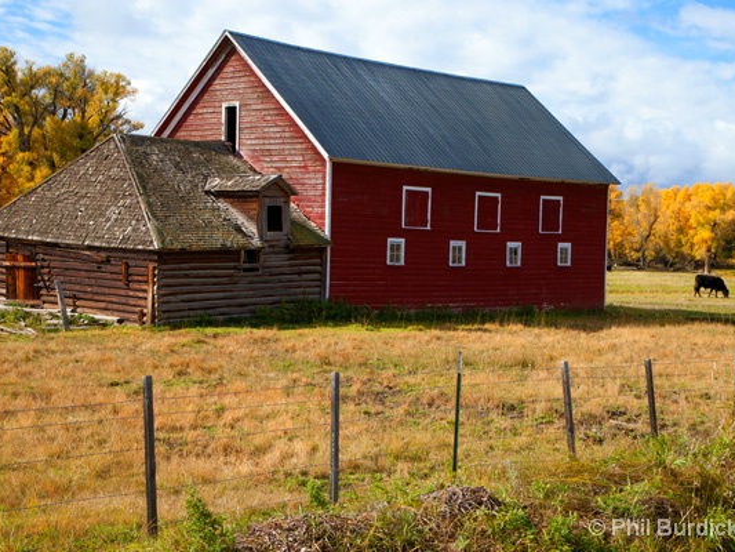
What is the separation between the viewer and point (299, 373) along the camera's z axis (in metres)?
18.7

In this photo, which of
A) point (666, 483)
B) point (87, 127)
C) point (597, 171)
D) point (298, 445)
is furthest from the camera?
point (87, 127)

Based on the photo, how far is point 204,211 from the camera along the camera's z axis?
28417 mm

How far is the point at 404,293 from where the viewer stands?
107 feet

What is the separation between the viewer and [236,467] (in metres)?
11.3

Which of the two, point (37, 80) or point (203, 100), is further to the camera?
point (37, 80)

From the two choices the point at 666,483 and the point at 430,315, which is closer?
the point at 666,483

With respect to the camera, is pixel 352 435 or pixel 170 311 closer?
pixel 352 435

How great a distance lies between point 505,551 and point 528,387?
956 centimetres

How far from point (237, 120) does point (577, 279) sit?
1552 cm

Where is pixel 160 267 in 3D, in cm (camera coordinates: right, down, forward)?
(-576, -25, 2594)

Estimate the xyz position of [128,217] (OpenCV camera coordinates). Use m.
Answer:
(-6.94, -1.71, 27.12)

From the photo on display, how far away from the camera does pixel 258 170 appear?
32494mm

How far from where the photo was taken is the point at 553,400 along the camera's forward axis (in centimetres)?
1571

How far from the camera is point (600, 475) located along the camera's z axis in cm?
909

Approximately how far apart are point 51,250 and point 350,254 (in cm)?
943

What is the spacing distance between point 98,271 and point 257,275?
4694 mm

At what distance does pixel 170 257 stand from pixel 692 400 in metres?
15.3

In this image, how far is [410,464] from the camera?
1154 cm

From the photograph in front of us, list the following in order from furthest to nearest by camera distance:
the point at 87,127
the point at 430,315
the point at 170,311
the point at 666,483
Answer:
the point at 87,127 → the point at 430,315 → the point at 170,311 → the point at 666,483

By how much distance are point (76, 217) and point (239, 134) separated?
23.6 ft

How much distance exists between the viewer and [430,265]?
3328 centimetres

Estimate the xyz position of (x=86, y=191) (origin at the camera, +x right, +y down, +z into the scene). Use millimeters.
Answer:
(-8905, -2685, 29535)
